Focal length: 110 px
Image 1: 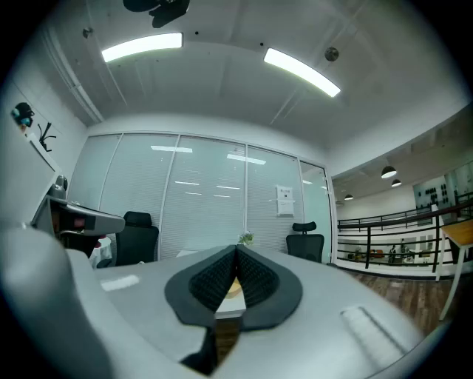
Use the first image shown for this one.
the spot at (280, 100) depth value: 7 ft
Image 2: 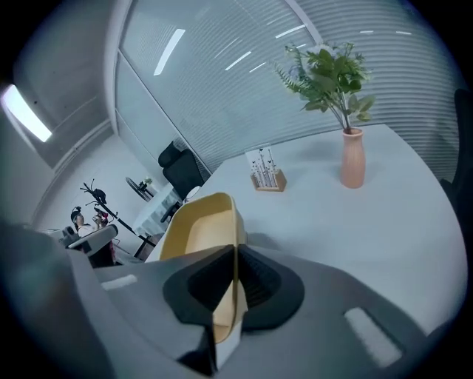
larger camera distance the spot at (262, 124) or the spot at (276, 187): The spot at (262, 124)
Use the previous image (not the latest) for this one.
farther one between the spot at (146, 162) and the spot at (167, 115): The spot at (167, 115)
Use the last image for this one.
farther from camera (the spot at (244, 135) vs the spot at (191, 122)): The spot at (191, 122)
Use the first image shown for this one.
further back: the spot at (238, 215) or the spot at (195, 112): The spot at (195, 112)
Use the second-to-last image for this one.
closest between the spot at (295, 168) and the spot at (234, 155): The spot at (234, 155)
